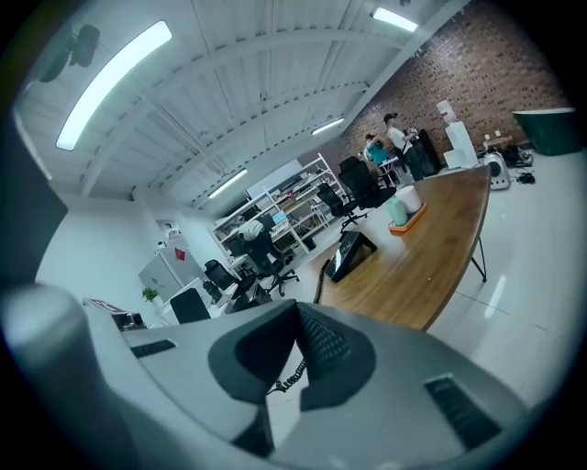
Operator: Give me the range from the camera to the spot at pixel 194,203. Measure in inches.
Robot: ~137.4 inches
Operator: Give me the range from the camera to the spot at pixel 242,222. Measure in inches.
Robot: ~148.5 inches
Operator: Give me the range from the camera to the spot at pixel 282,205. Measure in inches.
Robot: ~146.2 inches
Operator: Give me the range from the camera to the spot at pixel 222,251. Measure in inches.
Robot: ~140.8 inches
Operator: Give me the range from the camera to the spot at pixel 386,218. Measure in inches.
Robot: ~23.2 inches
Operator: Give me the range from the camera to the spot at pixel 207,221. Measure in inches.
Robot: ~151.3 inches
